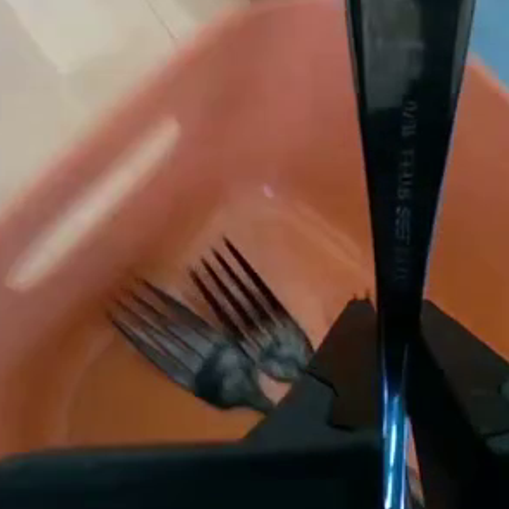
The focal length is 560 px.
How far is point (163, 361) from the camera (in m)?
0.225
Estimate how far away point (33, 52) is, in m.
0.237
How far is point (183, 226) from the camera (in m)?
0.231
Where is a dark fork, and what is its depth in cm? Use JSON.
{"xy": [257, 323], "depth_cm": 24.1}
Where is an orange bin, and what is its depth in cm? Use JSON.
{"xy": [257, 194], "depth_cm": 25.2}
